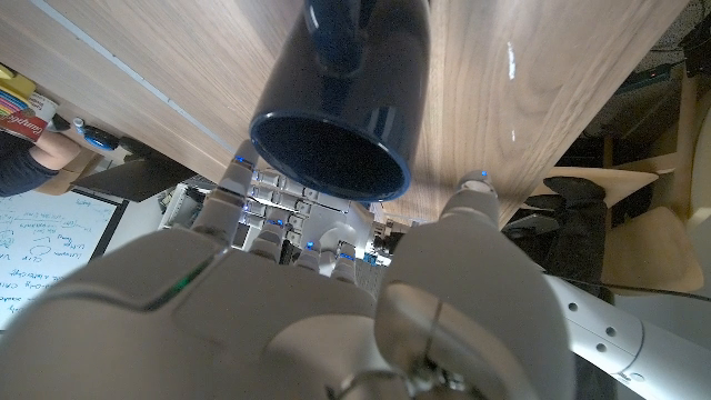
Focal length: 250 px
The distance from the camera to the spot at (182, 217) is 2.011 metres.
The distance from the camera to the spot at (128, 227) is 1.834 metres.
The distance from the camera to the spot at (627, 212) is 1.243 metres.
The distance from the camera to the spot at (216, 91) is 0.284 metres.
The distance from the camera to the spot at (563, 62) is 0.153 metres.
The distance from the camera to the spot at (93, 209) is 1.511 metres.
